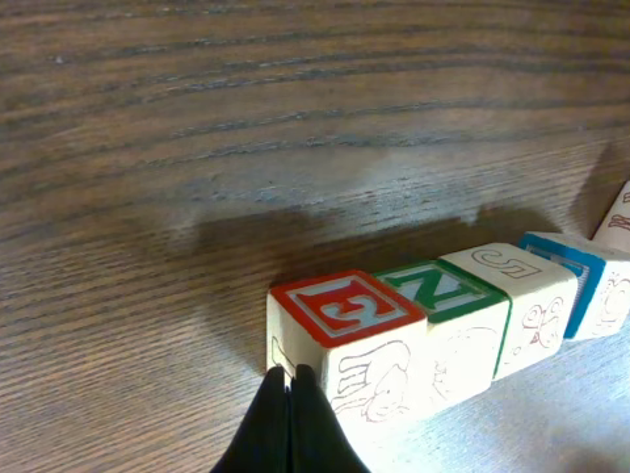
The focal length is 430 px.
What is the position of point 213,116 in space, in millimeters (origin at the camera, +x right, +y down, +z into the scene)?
(-22, -26, 91)

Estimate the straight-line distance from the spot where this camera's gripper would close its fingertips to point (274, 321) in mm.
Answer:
19

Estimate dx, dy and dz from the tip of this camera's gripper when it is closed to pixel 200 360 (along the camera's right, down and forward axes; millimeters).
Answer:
(-24, -2, 14)

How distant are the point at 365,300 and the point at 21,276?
76 millimetres

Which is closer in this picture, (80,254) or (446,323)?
(80,254)

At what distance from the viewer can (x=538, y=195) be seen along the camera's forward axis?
0.159m

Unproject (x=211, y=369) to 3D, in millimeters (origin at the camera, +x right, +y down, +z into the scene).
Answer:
(-28, 36, 112)

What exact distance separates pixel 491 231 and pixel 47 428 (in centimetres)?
14.4

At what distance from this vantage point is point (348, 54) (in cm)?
10.2

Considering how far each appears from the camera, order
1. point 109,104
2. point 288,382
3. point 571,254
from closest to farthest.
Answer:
point 109,104
point 288,382
point 571,254

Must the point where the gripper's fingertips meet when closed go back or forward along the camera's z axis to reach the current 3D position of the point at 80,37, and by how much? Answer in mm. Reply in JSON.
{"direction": "back", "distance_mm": 21}

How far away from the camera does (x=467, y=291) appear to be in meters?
0.119

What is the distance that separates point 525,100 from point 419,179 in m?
0.047

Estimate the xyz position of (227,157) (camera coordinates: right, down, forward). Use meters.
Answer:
(-0.020, -0.018, 0.095)

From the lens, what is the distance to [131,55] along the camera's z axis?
3.11 inches

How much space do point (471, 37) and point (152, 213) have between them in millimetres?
97

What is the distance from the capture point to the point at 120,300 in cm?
9.4

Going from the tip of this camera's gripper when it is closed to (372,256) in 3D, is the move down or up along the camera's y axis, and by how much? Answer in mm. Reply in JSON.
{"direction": "up", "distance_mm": 28}

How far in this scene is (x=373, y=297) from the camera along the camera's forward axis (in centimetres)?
10.7

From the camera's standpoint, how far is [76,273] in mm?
87

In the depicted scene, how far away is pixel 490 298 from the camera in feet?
0.381

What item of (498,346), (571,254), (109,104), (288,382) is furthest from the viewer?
(571,254)

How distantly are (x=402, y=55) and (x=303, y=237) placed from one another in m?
0.053

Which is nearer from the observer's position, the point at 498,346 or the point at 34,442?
the point at 34,442

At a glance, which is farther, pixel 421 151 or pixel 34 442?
pixel 421 151

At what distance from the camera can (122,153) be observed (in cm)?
8.4

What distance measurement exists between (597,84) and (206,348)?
0.524ft
